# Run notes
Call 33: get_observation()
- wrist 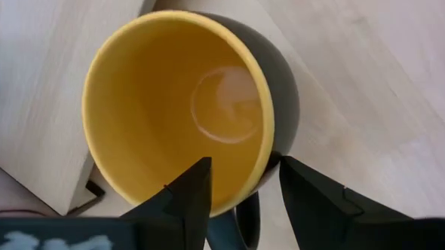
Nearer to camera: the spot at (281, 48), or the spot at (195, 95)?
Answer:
The spot at (195, 95), by the look of it.
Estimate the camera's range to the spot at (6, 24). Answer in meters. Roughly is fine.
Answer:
Roughly 0.20 m from the viewpoint.
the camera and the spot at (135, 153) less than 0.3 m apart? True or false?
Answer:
true
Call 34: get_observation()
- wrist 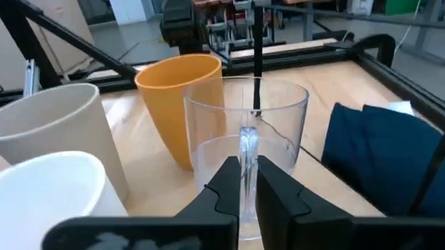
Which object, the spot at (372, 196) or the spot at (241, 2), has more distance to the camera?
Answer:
The spot at (241, 2) is farther.
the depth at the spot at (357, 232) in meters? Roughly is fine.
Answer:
0.04 m or so.
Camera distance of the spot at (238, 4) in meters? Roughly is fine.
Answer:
That's 1.86 m.
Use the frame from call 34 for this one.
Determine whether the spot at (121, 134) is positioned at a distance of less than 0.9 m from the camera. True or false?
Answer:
true
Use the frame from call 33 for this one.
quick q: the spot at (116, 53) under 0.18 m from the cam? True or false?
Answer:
true
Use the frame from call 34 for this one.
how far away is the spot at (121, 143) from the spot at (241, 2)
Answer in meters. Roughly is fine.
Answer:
Roughly 1.77 m in a straight line.
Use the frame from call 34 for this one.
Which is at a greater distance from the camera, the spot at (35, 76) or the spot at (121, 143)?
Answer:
The spot at (35, 76) is deeper.
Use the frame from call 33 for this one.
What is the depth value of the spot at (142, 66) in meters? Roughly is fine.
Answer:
Close to 0.12 m.
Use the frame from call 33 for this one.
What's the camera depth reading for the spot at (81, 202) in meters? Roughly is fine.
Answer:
It's about 0.23 m away.
